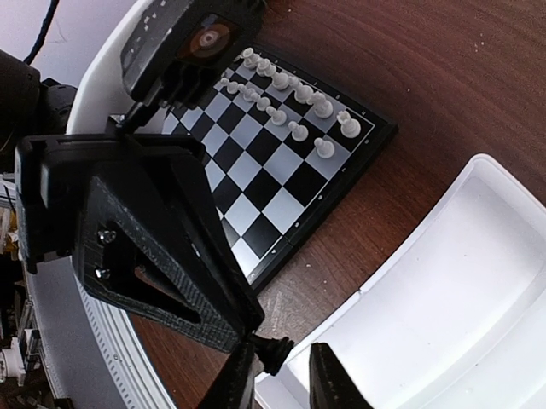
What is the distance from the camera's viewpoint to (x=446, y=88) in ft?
0.73

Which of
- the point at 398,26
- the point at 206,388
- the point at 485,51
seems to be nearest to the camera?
the point at 485,51

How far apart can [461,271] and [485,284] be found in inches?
0.93

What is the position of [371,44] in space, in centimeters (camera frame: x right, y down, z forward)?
(10.1, -16.9, 26.8)

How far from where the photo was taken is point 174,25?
0.07 m

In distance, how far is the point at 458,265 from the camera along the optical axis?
0.20m

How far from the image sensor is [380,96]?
0.835 feet

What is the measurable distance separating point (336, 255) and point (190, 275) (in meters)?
0.18

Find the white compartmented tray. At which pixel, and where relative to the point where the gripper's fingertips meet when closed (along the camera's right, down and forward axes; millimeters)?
(444,299), offset (131, 22, 102)

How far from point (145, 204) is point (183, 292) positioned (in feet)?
0.11

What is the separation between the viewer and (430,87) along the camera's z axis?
0.759ft

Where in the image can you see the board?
(281, 170)

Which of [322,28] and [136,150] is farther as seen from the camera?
[322,28]

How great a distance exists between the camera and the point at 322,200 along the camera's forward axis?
24.9 centimetres

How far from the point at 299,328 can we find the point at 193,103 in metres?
0.22

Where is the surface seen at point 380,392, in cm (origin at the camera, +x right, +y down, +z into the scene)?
(8.8, 16.3, 20.0)

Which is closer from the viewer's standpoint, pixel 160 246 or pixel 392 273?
pixel 160 246

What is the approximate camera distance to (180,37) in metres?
0.08

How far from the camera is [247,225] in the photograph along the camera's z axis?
0.922 feet
